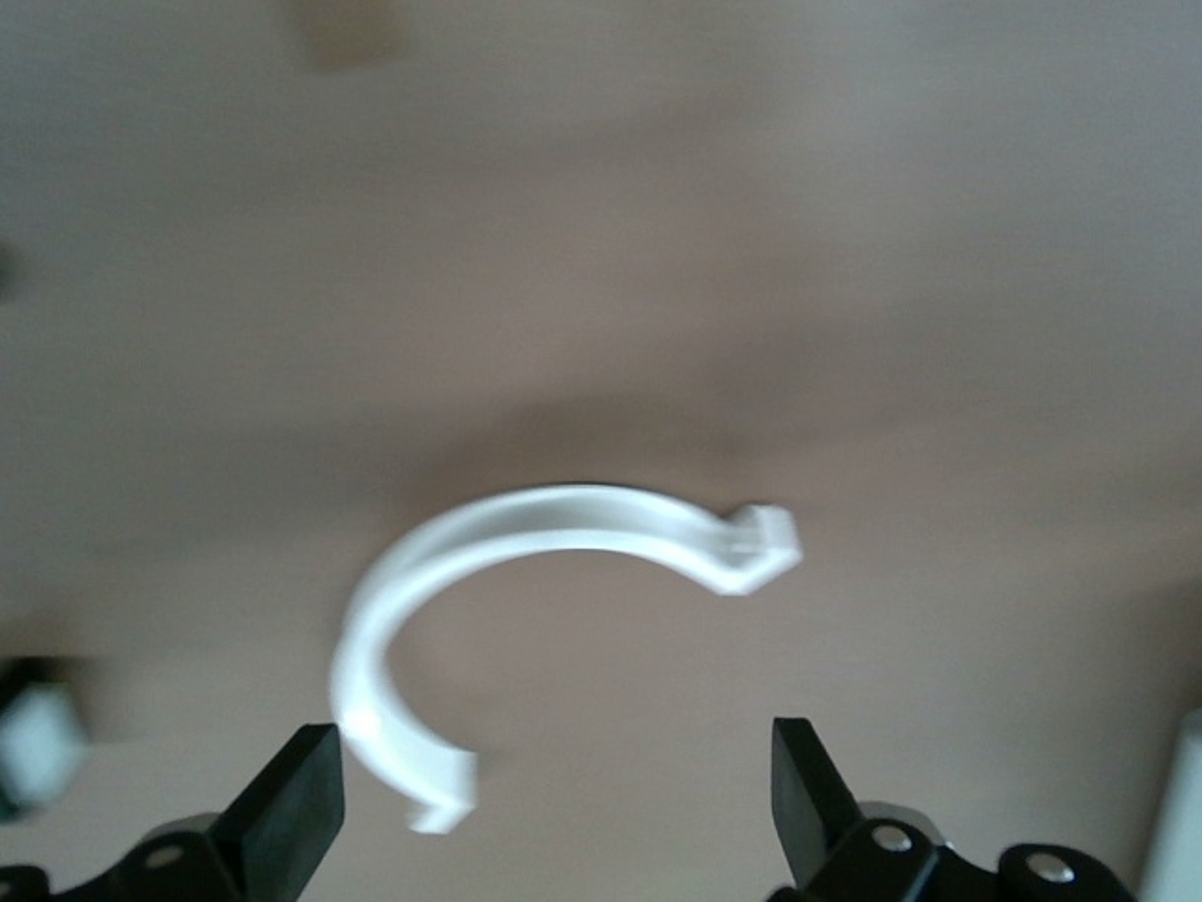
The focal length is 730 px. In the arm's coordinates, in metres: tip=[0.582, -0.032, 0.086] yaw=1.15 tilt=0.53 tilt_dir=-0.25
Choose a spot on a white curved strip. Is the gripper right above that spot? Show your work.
White curved strip: at (733, 555)
Going straight down, the gripper lands at: (544, 481)
Offset right in the image ≈ 0.062 m
Offset up in the image ≈ -0.027 m
Image right, in the arm's axes = (cos(yaw), sin(yaw)) = (cos(1.15), sin(1.15)) = (0.408, 0.913)
Image up, in the arm's axes = (-sin(yaw), cos(yaw)) = (-0.913, 0.408)
Move = offset right × image right + offset up × image up = 0.062 × (0.408, 0.913) + (-0.027) × (-0.913, 0.408) = (0.050, 0.046) m
Goal = tip + move = (0.582, -0.032) + (0.050, 0.046) = (0.632, 0.014) m
Length of the move = √(0.050² + 0.046²) = 0.068 m
Lined up (within 0.02 m)? 0.068 ≥ 0.02, so no
